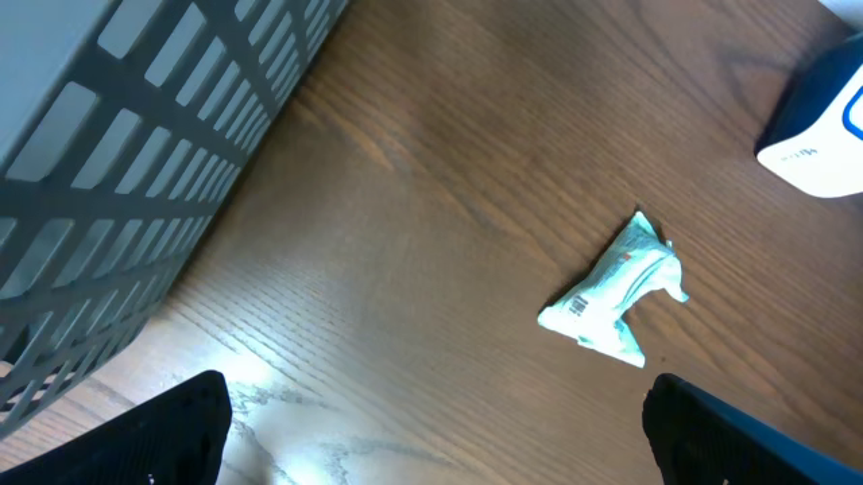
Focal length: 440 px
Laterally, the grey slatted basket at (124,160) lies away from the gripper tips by 101 millimetres to the left.
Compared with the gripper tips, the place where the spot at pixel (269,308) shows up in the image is higher.
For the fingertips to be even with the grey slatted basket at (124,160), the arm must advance 69 millimetres.
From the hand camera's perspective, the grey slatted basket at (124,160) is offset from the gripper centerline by 34 millimetres up.
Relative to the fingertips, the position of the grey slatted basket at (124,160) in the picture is higher.
